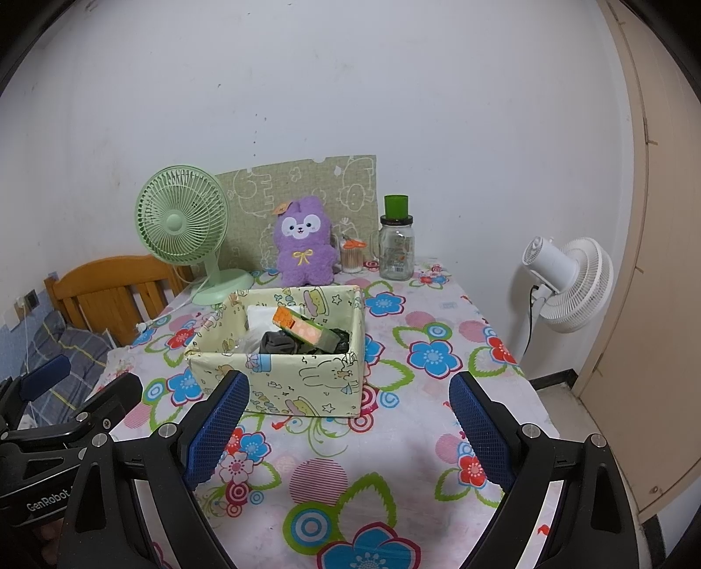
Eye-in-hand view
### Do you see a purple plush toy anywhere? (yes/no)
Yes.

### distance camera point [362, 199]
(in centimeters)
65.9

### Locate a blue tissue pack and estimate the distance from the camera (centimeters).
Blue tissue pack not found.

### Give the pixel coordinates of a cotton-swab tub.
[353, 256]

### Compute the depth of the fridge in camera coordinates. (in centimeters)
No fridge visible.

